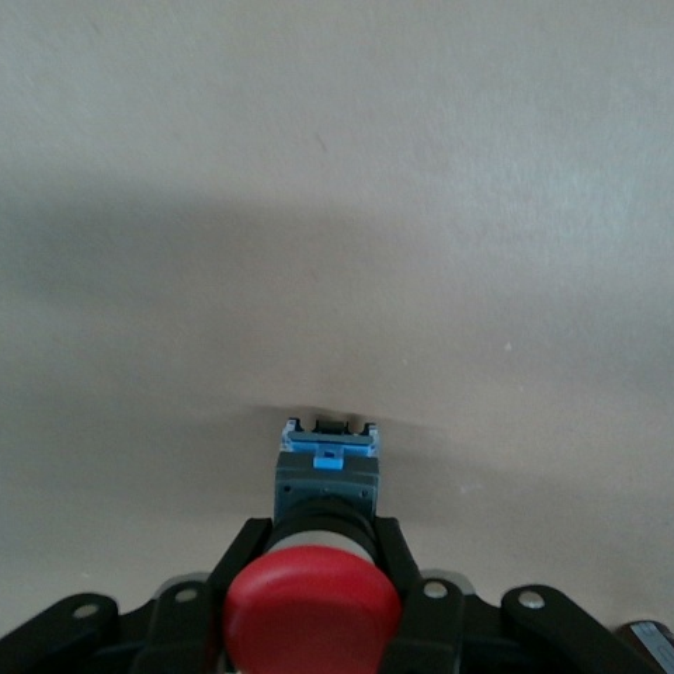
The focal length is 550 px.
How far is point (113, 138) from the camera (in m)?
0.17
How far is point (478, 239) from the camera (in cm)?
17.5
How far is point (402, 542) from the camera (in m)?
0.14
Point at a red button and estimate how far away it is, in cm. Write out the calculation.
Location: (311, 610)
Edge pixels: (225, 610), (400, 610)
Span in the image = 400 - 225 = 175 px
Actual span: about 3.6 cm
Depth = focal length * actual span / span in the image = 550 * 3.6 / 175 = 11.3 cm
